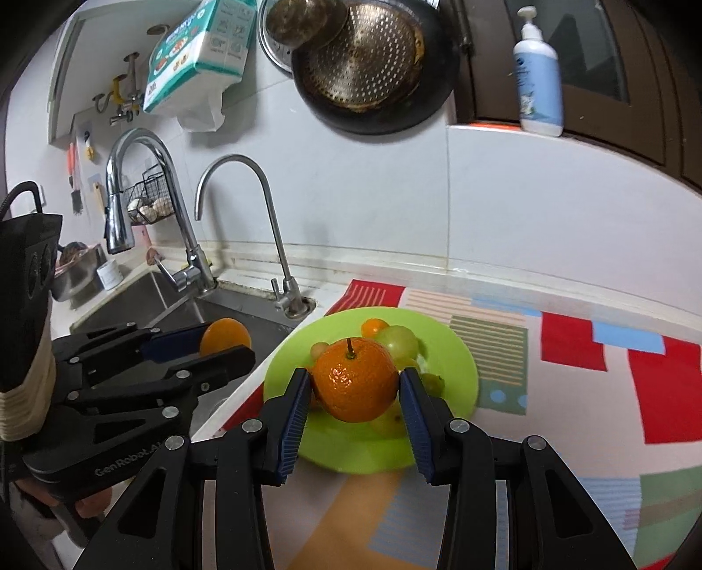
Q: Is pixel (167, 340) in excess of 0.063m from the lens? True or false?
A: true
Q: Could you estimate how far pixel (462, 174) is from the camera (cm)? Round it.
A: 29
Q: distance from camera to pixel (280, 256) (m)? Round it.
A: 0.38
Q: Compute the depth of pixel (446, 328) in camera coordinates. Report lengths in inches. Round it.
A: 12
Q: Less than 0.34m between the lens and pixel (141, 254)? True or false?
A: false
